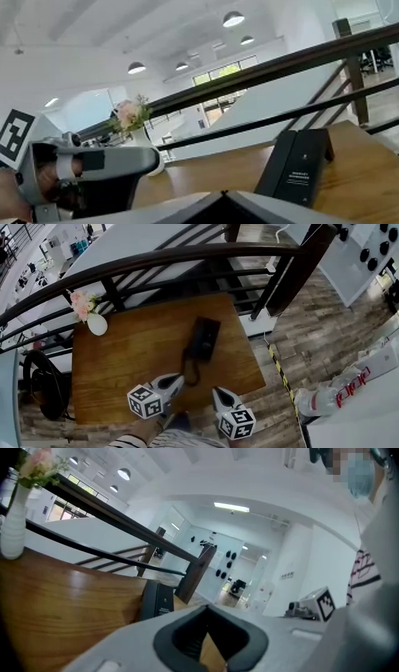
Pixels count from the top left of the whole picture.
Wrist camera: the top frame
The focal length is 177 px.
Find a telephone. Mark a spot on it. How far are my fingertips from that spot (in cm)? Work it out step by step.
Where the fingertips would meet: pixel (214, 190), depth ≈ 10.7 cm
Telephone: pixel (297, 163), depth ≈ 36.1 cm
Ahead = object depth - fingertip depth = 36.1 - 10.7 = 25.4 cm
Right of the fingertips ≈ 16.3 cm
Down from the fingertips ≈ 7.1 cm
Total distance = sqrt(ahead^2 + right^2 + down^2) = sqrt(25.4^2 + 16.3^2 + 7.1^2) = 31.0 cm
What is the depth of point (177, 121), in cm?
592.8
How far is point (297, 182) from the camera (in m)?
0.33
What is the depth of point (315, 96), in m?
2.07
